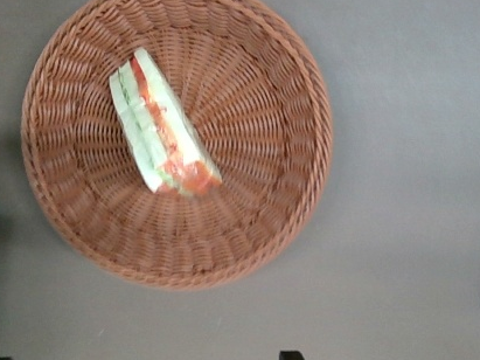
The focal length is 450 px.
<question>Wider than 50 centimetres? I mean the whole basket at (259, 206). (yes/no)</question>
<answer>no</answer>
